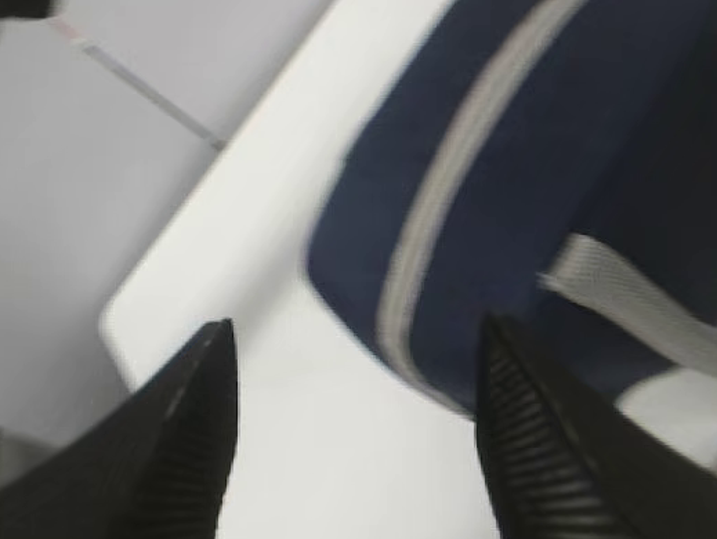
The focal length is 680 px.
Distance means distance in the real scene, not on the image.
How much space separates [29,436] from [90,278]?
20.5 cm

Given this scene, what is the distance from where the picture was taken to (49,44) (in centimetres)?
68.0

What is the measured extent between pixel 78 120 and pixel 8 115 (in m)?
0.068

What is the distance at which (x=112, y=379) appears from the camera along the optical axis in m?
0.865

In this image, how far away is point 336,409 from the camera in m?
0.518

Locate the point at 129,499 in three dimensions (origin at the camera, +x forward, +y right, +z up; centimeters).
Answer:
(7.0, -2.3, -2.3)

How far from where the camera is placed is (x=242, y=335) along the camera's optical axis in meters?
0.635

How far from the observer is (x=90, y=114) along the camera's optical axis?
2.404ft

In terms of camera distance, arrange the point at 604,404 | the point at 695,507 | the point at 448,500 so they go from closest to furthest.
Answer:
the point at 695,507
the point at 604,404
the point at 448,500

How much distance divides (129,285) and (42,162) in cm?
17.8

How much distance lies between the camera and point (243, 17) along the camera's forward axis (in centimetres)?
79.6

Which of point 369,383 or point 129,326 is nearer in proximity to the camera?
point 369,383

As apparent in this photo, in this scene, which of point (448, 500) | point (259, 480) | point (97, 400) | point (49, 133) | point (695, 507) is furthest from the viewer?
point (97, 400)

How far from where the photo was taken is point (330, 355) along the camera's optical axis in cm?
54.8

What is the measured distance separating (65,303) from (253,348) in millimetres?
307

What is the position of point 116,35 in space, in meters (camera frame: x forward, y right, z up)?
(0.720, -0.260, 0.252)

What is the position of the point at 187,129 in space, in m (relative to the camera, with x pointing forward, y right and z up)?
(0.804, -0.205, 0.168)

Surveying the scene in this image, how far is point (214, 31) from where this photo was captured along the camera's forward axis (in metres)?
0.783

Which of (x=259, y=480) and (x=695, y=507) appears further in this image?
(x=259, y=480)

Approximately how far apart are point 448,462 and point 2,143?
1.799 ft

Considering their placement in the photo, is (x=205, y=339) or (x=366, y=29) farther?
(x=366, y=29)

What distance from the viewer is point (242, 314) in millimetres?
649

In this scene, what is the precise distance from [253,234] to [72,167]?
222 mm
